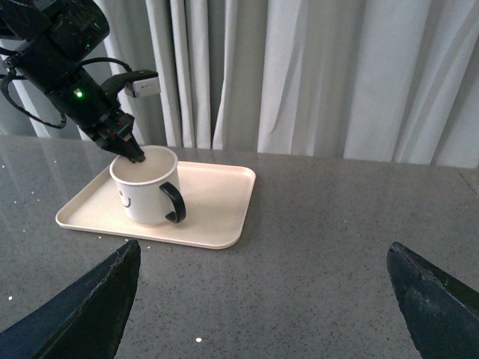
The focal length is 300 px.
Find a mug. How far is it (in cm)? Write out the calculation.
Pixel: (147, 183)
Opposite edges: (118, 191), (178, 181)
Size in pixels = √((178 - 118)² + (191 - 181)²) = 61 px
Actual size ≈ 8.6 cm
Distance from the camera = focal length · actual size / size in pixels = 300 · 8.6 / 61 = 42.3 cm
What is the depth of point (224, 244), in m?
0.430
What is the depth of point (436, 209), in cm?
50.8
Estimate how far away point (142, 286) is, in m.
0.380
